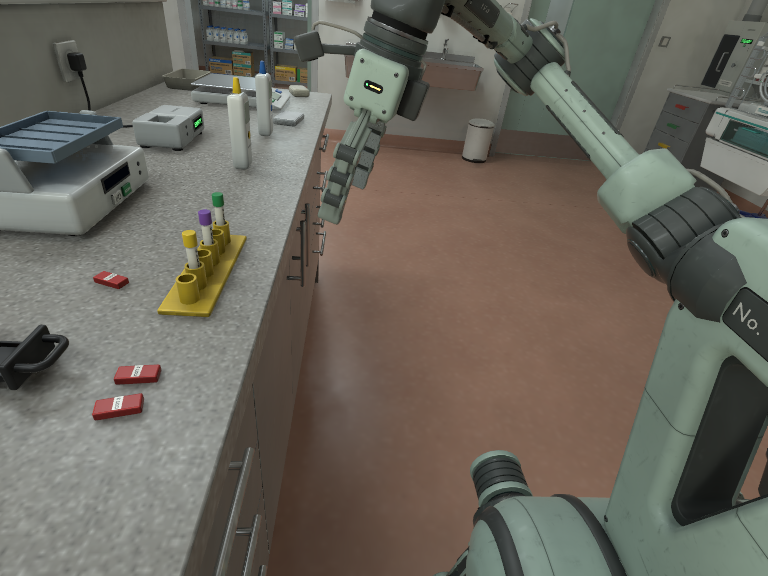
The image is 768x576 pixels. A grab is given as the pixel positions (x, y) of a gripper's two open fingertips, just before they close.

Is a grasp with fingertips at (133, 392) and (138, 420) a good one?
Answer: Yes

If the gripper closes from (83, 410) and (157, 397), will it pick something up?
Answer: Yes

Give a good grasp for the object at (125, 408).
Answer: [[116, 426], [122, 393]]

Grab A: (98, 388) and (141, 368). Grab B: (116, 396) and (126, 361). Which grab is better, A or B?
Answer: B

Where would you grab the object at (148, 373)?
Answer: [[133, 392], [144, 363]]

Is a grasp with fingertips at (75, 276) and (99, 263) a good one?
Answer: No

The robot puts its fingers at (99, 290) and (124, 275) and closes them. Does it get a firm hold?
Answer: Yes

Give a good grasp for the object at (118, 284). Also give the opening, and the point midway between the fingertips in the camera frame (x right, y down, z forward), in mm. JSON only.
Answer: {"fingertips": [[97, 291], [125, 273]], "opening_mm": 45, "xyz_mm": [-344, -7, 542]}

